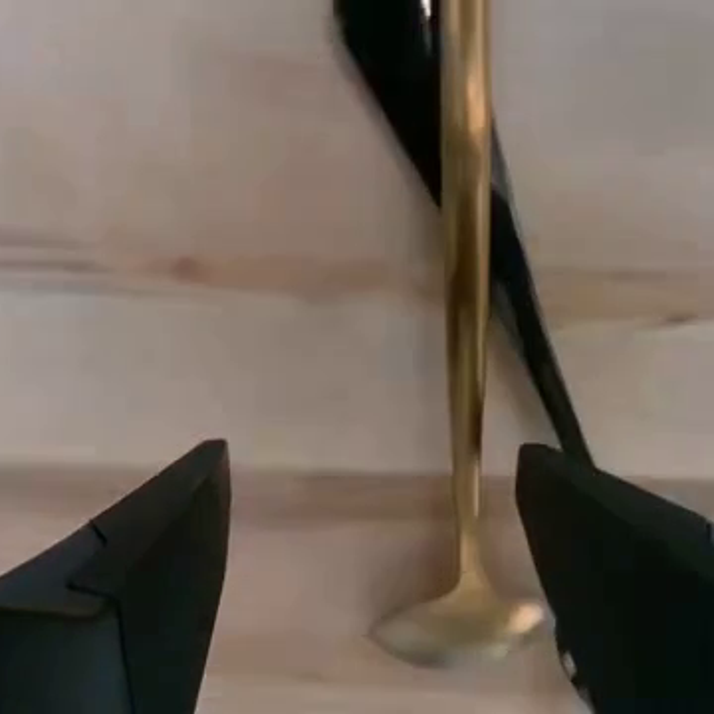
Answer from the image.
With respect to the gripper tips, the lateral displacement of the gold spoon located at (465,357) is 1.4 cm right.
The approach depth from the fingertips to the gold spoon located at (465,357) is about 1.2 cm.
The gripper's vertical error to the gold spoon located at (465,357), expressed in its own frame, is 1.5 cm up.
